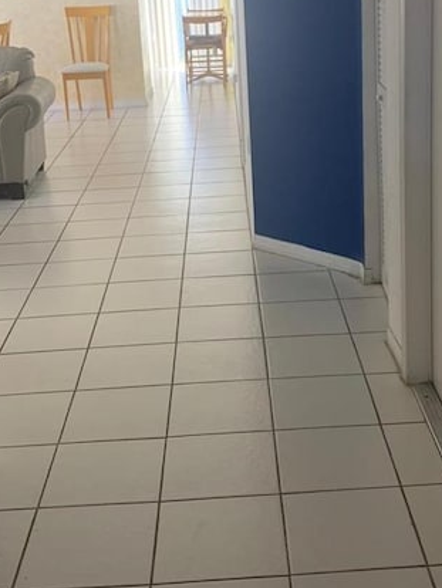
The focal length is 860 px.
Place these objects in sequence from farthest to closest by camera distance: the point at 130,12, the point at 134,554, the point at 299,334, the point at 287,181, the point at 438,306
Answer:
the point at 130,12
the point at 287,181
the point at 299,334
the point at 438,306
the point at 134,554

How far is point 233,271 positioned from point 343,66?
1.10m

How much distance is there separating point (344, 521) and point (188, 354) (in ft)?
3.64

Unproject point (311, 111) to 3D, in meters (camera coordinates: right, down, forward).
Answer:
(0.41, -0.81, 3.77)

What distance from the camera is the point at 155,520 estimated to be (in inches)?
95.4

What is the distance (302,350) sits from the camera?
10.7 ft

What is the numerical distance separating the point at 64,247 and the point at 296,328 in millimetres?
1652

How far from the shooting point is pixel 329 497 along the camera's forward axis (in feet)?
8.05

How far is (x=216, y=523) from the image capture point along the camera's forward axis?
240 centimetres

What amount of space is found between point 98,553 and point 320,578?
570 millimetres

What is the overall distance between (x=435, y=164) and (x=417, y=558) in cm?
115

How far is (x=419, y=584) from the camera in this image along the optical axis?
6.98 feet

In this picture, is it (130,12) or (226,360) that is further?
(130,12)

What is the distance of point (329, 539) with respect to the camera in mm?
2301

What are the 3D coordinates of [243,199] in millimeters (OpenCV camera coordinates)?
(139, -577, 5227)

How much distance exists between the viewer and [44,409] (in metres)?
3.01

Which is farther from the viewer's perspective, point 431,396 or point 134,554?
point 431,396

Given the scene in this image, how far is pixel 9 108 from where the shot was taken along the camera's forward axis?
5401mm

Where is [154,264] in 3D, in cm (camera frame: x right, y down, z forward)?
(-32, -15, 423)

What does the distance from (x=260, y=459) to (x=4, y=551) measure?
2.47 ft

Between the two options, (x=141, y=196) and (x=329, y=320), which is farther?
(x=141, y=196)

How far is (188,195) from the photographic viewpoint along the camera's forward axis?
5.41 m

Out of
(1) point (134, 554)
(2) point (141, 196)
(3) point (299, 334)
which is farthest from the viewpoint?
(2) point (141, 196)
